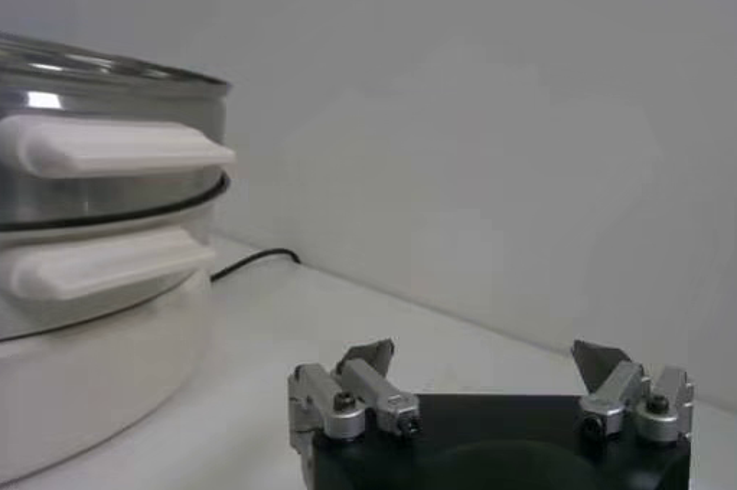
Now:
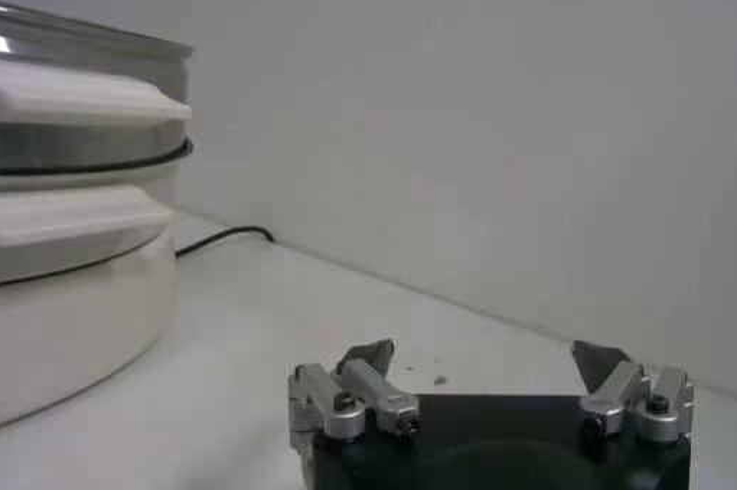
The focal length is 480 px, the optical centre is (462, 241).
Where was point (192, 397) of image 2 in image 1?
[232, 430]
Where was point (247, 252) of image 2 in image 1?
[278, 276]
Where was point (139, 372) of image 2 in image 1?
[180, 404]
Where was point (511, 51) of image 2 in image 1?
[538, 73]
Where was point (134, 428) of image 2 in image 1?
[179, 464]
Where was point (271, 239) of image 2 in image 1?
[300, 262]
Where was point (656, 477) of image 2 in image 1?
on the gripper
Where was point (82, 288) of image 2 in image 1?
[129, 328]
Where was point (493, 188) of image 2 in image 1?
[522, 209]
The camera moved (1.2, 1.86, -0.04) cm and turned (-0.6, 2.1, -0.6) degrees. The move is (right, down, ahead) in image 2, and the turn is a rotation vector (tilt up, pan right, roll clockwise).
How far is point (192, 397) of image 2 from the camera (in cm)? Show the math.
Same point in image 1: (232, 430)
Lens distortion: small
Without the rotation = (232, 430) rotated by (0.6, -2.1, 0.6) degrees = (209, 425)
Parallax in y = 425 - 397 = 28 px
Pixels from centre = 425 - 241 = 184 px
Depth = (focal length * move down - pixels from centre * move ahead) / parallax = (480 * 1.86 - 184 * (-0.04)) / 28 = (892.8 - (-7.36)) / 28 = 900.16 / 28 = 32.1 cm
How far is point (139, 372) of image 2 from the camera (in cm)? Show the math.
Same point in image 1: (180, 404)
Lens distortion: small
Without the rotation = (180, 404) rotated by (0.6, -2.1, 0.6) degrees = (155, 399)
Parallax in y = 399 - 372 = 27 px
Pixels from centre = 399 - 241 = 158 px
Depth = (focal length * move down - pixels from centre * move ahead) / parallax = (480 * 1.86 - 158 * (-0.04)) / 27 = (892.8 - (-6.32)) / 27 = 899.12 / 27 = 33.3 cm
